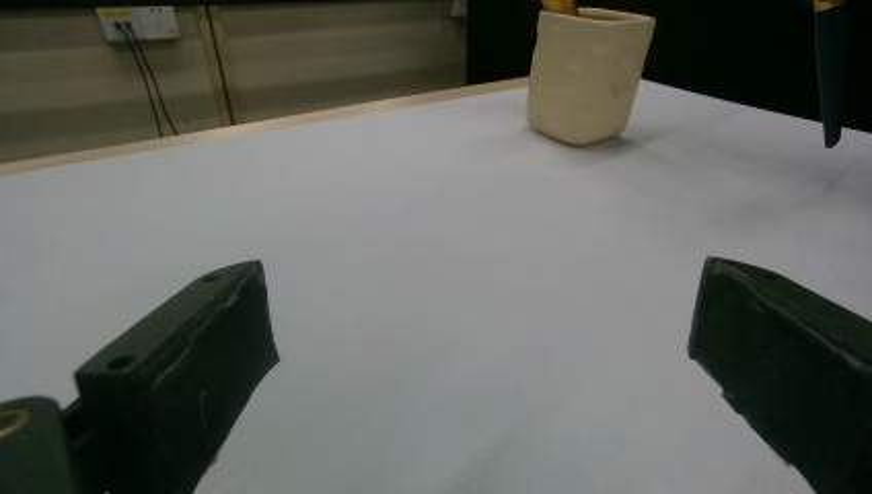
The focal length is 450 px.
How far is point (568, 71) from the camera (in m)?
0.389
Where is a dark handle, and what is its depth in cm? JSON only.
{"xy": [833, 71], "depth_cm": 30.1}
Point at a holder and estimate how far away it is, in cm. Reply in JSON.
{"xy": [591, 71], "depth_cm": 37.8}
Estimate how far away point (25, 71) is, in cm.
107.8
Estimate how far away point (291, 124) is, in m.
0.457
